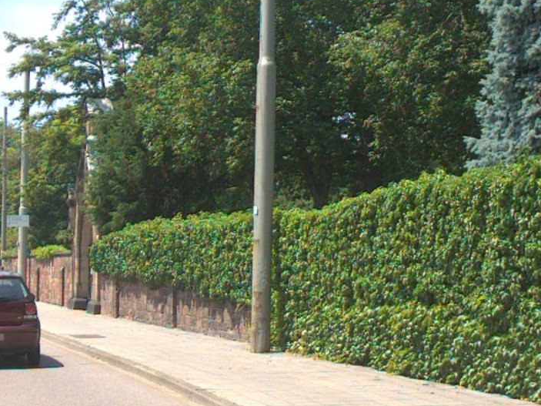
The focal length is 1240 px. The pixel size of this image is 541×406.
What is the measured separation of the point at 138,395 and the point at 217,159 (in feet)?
56.3

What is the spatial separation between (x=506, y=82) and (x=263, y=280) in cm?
602

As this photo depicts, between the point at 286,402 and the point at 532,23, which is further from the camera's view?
the point at 532,23

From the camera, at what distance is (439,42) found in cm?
3012

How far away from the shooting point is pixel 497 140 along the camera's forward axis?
17.1 metres

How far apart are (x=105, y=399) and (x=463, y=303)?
4400mm

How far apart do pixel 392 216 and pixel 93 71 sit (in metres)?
28.0

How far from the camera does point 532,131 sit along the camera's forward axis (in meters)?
16.4

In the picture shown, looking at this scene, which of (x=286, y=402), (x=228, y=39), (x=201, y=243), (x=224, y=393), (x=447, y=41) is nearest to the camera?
(x=286, y=402)

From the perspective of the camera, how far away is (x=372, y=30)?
116 feet

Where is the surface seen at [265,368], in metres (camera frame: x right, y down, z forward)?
(-0.07, 2.26, 17.85)

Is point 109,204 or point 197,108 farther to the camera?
point 109,204

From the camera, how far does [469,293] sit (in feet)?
49.0

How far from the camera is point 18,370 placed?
1903 centimetres

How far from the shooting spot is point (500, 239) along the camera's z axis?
13.9 meters

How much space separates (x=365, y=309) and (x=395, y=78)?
14.3m

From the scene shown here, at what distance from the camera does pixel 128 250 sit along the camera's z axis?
32472mm

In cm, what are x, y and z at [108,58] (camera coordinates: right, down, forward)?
(-549, -464, 4206)

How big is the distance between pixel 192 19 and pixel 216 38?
1.95 metres

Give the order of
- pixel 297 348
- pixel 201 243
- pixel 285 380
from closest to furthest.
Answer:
pixel 285 380 → pixel 297 348 → pixel 201 243

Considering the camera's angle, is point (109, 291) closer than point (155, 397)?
No

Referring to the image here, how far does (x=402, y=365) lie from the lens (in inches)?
640

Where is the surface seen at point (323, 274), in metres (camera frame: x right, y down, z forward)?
(0.81, 1.06, 19.37)
